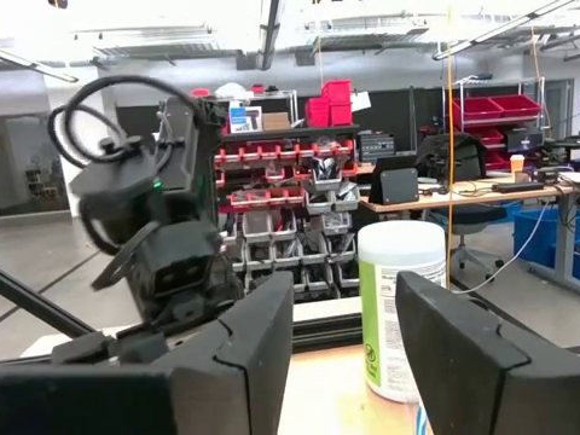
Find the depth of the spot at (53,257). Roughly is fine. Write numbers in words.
four hundred thirty-seven centimetres
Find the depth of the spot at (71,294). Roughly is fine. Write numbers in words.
three hundred thirty-five centimetres
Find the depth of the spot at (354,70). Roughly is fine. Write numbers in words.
five hundred twenty-two centimetres
